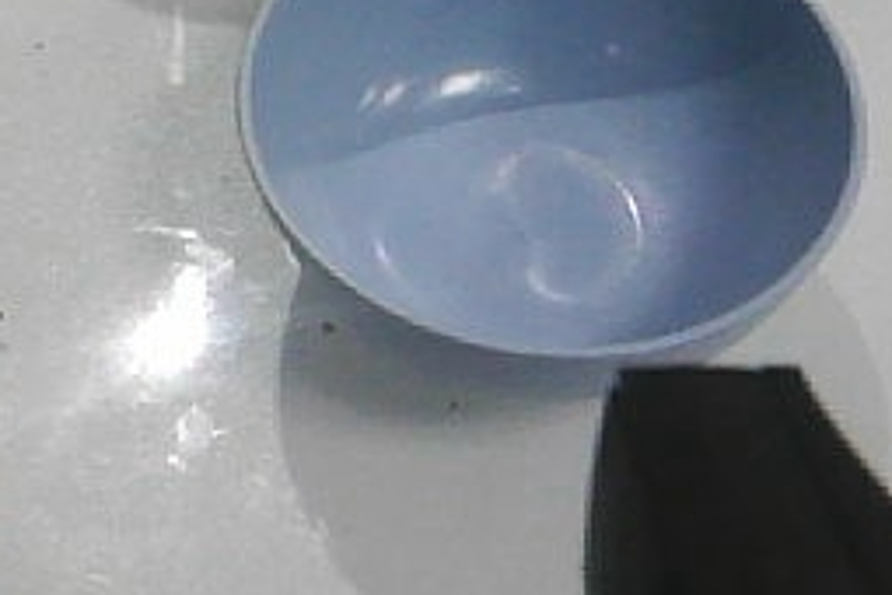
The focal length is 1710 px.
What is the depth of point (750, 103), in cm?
40.2
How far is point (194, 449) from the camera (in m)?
0.382
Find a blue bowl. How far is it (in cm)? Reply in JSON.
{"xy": [547, 113], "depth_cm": 43.0}
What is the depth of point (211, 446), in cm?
38.2
